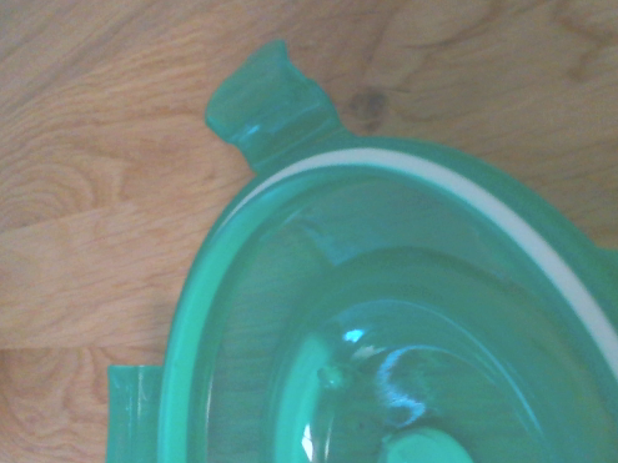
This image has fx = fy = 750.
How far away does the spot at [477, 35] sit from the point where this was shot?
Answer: 166 mm
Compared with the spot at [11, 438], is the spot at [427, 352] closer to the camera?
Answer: yes
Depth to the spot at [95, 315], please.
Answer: 291 mm
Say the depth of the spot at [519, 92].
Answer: 158 mm
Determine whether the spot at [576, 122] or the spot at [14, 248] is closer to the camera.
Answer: the spot at [576, 122]
